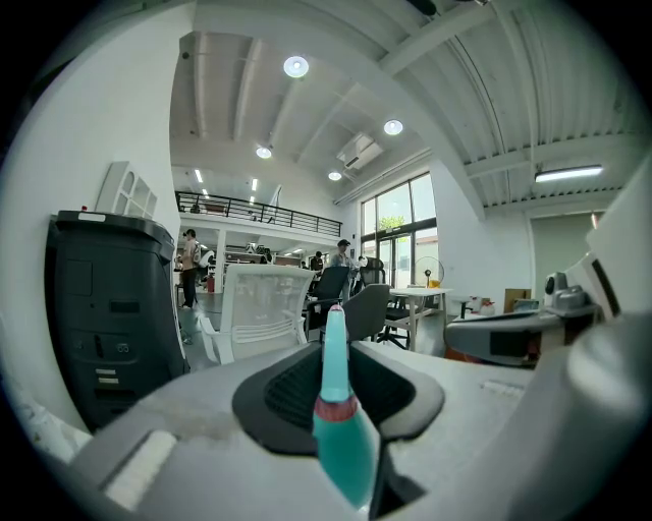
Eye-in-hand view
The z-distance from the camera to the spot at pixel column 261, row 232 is 5.1 meters.
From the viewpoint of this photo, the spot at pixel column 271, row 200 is 5.6 meters away.
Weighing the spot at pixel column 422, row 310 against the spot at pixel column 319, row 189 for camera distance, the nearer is the spot at pixel column 422, row 310.
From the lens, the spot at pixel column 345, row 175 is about 5.3 meters away.
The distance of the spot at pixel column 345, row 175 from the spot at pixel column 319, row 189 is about 1.3 meters.
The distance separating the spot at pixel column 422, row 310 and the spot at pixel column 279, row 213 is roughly 5.5 meters.
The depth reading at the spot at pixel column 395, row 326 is 1.3 meters.
